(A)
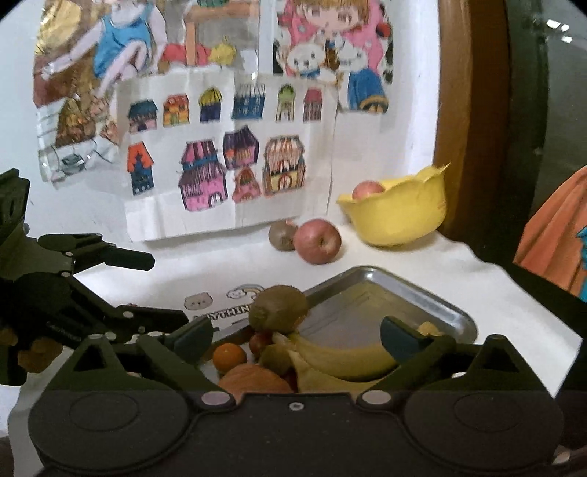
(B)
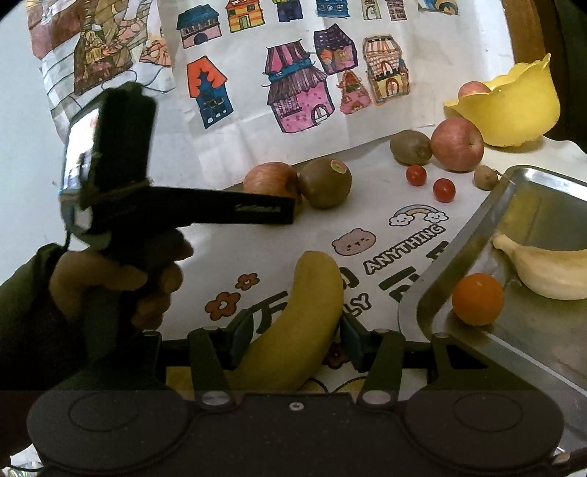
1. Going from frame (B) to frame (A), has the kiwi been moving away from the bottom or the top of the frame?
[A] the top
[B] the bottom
A
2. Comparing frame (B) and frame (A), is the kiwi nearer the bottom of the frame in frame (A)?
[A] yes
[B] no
A
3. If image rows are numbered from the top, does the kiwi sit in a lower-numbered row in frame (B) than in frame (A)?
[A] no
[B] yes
B
